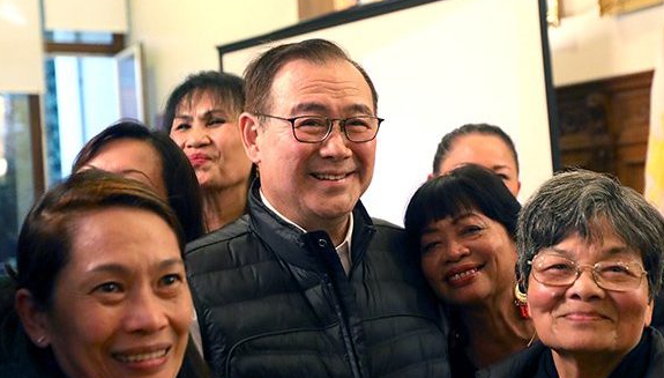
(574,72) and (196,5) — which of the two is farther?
(196,5)

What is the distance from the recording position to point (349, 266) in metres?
2.22

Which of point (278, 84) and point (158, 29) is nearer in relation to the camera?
point (278, 84)

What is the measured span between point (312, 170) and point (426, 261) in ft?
1.07

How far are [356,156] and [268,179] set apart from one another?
192 millimetres

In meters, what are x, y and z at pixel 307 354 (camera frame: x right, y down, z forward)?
(-0.05, 0.31, 2.08)

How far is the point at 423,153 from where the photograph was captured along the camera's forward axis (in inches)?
210

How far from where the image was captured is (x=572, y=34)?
5.24m

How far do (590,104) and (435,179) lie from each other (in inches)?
113

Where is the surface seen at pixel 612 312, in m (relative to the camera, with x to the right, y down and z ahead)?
(0.51, 0.23, 1.97)

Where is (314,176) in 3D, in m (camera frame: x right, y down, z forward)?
(-0.04, -0.03, 2.25)

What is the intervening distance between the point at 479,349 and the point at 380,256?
1.05 feet

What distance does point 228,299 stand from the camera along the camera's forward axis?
83.1 inches

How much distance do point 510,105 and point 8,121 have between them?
5.62m

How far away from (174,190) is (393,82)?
3.04m

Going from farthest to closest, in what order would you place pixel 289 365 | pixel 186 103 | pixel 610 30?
pixel 610 30 → pixel 186 103 → pixel 289 365

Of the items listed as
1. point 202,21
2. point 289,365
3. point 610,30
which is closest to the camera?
point 289,365

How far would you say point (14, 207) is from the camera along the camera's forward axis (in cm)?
940

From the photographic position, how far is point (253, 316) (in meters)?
2.10

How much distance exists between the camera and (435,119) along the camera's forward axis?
5256 mm

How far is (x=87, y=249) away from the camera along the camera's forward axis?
161 centimetres

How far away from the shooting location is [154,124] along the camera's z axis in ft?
30.8

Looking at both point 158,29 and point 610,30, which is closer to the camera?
point 610,30
